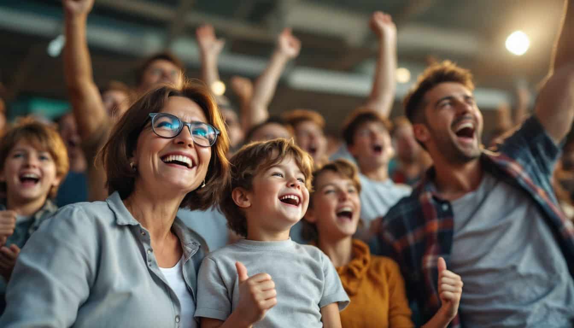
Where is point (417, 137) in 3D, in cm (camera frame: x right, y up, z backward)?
(76, 15, -260)

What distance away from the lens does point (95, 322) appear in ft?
4.12

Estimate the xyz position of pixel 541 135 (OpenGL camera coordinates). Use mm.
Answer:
(1269, 141, -2225)

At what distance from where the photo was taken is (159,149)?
1522 millimetres

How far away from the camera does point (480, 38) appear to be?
902 centimetres

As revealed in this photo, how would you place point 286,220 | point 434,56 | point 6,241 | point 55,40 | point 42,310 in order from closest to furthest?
1. point 42,310
2. point 286,220
3. point 6,241
4. point 55,40
5. point 434,56

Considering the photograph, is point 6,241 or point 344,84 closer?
point 6,241

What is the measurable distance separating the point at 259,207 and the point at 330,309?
0.46 metres

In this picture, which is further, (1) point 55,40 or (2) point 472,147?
(1) point 55,40

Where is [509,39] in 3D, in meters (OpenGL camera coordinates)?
(2.11, 1.17, -4.23)

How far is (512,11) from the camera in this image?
774cm

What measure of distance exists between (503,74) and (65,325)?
35.0 ft

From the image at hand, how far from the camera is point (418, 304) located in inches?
89.3

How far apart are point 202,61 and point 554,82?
2.41 metres

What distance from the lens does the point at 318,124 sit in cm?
357

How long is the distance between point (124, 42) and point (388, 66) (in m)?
5.58

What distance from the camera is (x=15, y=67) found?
8203 millimetres

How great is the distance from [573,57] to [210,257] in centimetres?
194

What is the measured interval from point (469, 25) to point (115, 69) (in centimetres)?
677

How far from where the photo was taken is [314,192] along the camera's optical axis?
2.21 m

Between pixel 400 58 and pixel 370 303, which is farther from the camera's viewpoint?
pixel 400 58

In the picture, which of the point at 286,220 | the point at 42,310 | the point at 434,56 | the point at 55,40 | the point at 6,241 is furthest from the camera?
the point at 434,56

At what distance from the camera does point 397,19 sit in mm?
7773
